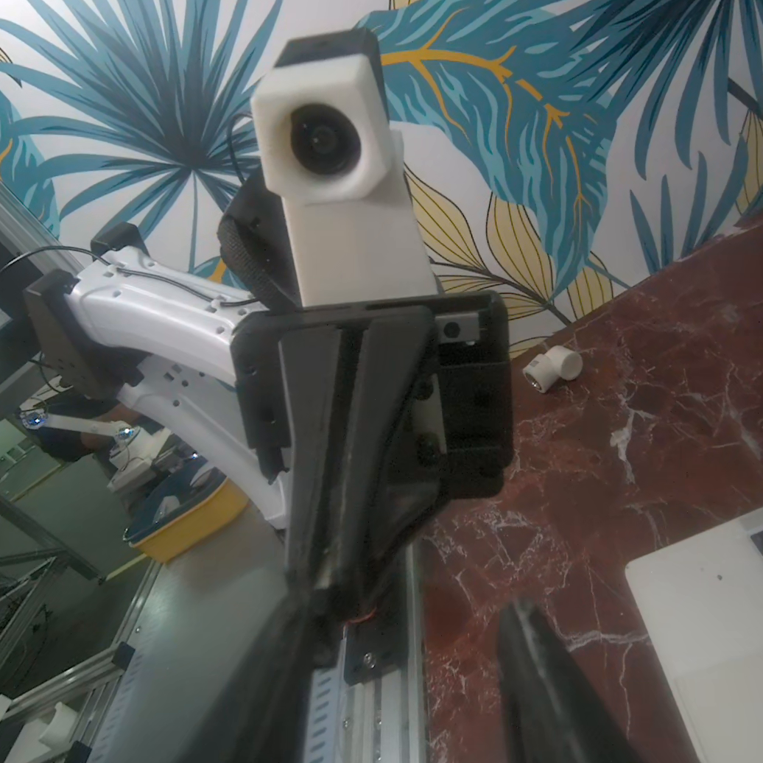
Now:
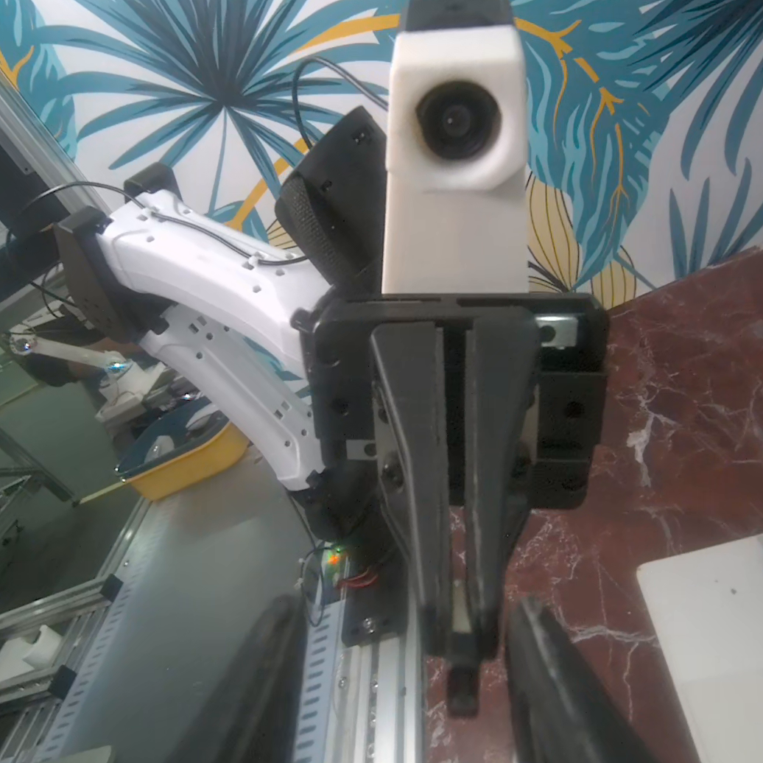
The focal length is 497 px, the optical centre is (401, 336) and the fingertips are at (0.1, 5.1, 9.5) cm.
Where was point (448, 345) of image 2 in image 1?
[345, 344]
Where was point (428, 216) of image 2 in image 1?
[320, 229]
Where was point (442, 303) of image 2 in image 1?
[350, 310]
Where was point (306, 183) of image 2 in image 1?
[236, 222]
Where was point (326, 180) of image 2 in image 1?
[254, 217]
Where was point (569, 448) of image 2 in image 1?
[483, 438]
